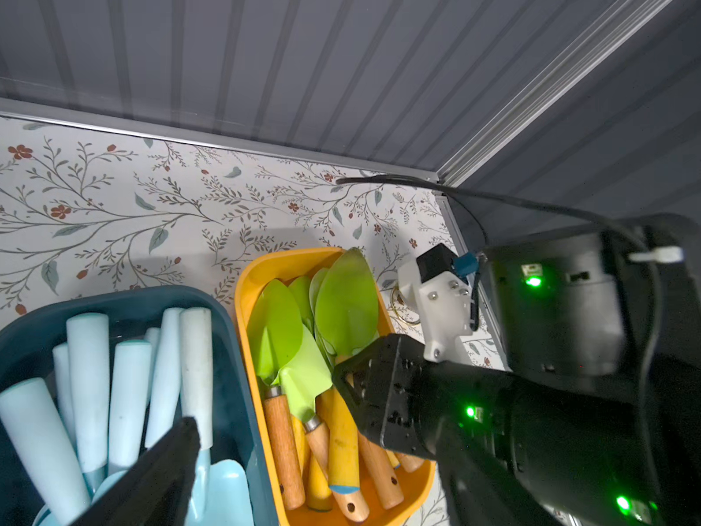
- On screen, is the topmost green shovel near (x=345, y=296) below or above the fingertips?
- In the picture, the topmost green shovel near (x=345, y=296) is above the fingertips.
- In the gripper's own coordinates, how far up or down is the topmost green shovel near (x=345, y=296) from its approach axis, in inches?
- It's 3.1 inches down.
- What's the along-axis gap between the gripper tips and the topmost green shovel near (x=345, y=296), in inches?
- About 7.6 inches, forward only.
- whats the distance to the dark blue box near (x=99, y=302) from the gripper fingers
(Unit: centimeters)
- Something like 21.2 centimeters.
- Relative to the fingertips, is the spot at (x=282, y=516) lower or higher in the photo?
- In the photo, the spot at (x=282, y=516) appears lower than the fingertips.
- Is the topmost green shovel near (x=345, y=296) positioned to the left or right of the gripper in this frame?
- My answer: right.
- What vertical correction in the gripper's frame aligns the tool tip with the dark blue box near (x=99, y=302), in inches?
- The gripper should go 1.6 inches down.
